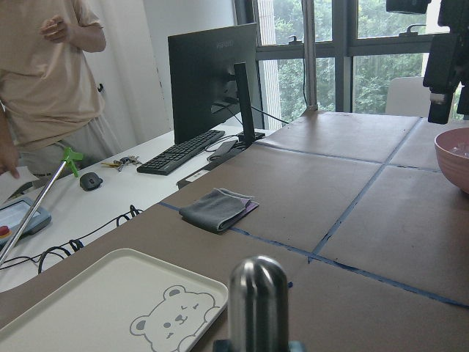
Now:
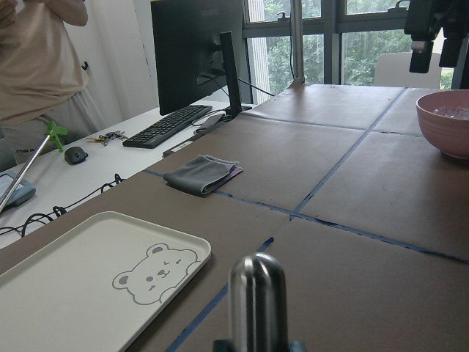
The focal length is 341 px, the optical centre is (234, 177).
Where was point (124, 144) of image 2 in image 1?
[139, 170]
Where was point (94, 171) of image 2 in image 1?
[108, 198]
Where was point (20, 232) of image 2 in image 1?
[36, 263]
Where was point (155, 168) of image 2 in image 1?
[171, 201]
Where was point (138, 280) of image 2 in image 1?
[156, 326]
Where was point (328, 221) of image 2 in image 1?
[348, 265]
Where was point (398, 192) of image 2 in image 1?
[418, 234]
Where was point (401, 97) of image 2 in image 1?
[417, 127]
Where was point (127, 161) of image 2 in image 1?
[141, 188]
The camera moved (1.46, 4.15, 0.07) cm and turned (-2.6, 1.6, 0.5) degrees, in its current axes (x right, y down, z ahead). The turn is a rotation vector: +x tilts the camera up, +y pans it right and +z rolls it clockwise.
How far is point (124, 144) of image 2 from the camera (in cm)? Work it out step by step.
In image 1: (139, 170)
Lens distortion: small
Without the rotation = (139, 170) rotated by (2.6, -1.6, -0.5) degrees = (128, 155)
Shift in y = 155 - 144 = 11 px
Pixels from centre = 155 - 177 = -22 px
Depth = (focal length * move down - pixels from centre * move ahead) / shift = (341 * 4.15 - (-22) * 0.07) / 11 = (1415.15 - (-1.54)) / 11 = 1416.69 / 11 = 128.8 cm
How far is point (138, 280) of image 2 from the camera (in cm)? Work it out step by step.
In image 1: (156, 326)
Lens distortion: small
Without the rotation = (156, 326) rotated by (2.6, -1.6, -0.5) degrees = (149, 310)
Shift in y = 310 - 280 = 30 px
Pixels from centre = 310 - 177 = 133 px
Depth = (focal length * move down - pixels from centre * move ahead) / shift = (341 * 4.15 - 133 * 0.07) / 30 = (1415.15 - 9.31) / 30 = 1405.84 / 30 = 46.9 cm
